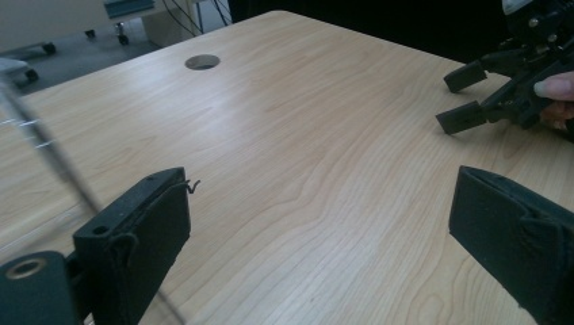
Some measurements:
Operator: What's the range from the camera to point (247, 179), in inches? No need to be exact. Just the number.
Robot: 10
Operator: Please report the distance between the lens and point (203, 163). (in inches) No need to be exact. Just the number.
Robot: 11
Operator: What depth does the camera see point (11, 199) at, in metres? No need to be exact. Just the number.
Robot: 0.24
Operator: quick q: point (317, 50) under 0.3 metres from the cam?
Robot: No
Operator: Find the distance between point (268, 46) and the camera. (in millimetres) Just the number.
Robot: 458
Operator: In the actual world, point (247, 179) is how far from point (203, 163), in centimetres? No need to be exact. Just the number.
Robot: 5
